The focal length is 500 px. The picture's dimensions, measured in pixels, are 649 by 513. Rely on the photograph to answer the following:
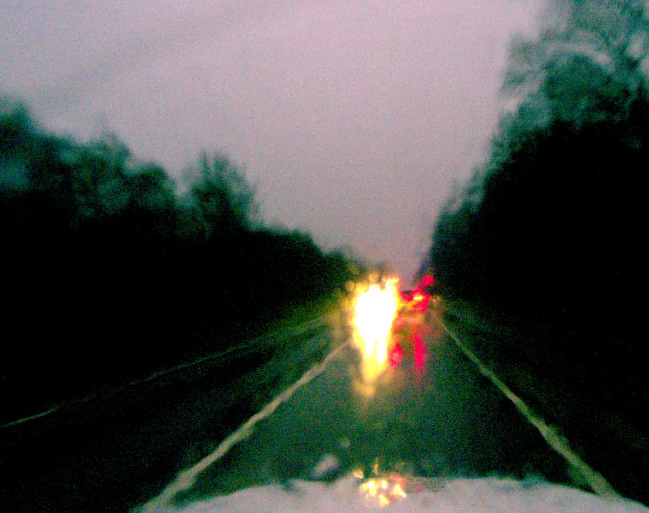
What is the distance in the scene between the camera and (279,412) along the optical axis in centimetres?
673

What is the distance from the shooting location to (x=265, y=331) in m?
21.3

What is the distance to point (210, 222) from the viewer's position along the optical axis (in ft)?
120

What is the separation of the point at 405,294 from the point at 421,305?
0.87 m

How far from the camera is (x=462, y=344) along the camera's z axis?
1294 centimetres

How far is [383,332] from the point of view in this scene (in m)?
21.2

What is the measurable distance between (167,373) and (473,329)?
1099 centimetres

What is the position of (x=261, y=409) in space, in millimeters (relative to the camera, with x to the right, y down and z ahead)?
(-762, 1958, 6523)

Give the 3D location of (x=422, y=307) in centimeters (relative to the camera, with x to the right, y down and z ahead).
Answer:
(428, 222, 2111)

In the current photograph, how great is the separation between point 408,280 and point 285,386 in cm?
1434

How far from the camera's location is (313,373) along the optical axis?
9547 millimetres

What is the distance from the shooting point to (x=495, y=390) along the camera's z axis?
7190mm

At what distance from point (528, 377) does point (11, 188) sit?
19402 millimetres

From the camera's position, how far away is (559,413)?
19.7 feet

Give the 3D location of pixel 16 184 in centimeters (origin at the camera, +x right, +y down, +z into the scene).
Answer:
(-1112, -248, 2076)

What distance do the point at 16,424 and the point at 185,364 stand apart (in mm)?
5297

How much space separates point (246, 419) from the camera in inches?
248

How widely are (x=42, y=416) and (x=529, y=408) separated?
6707mm
